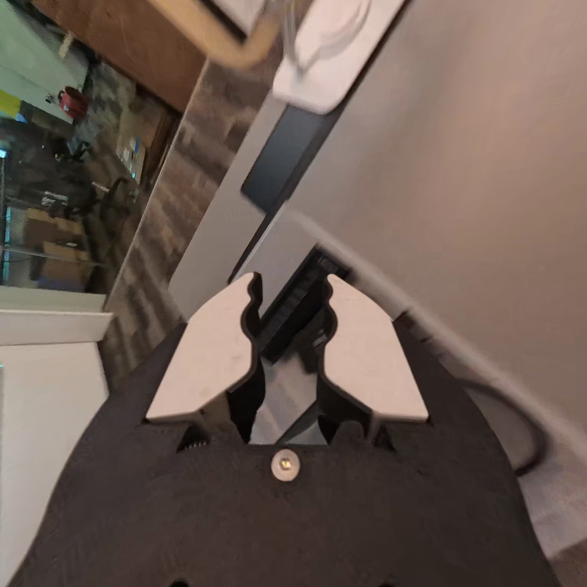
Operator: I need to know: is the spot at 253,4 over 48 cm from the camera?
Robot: No
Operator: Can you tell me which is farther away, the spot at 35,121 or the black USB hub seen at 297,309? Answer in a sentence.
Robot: Of the pair the spot at 35,121 and the black USB hub seen at 297,309, the one farther out is the spot at 35,121.
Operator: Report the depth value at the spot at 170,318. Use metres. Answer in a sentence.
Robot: In this image, the depth of the spot at 170,318 is roughly 1.939 m.
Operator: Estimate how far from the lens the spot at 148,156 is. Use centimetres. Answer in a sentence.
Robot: From the viewpoint of this photo, the spot at 148,156 is 231.8 cm away.
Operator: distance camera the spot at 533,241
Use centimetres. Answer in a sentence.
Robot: Relative to the camera, the spot at 533,241 sits at a depth of 20.5 cm.
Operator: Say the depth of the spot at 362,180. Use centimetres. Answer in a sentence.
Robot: Along the camera's viewing axis, the spot at 362,180 is 30.4 cm out.
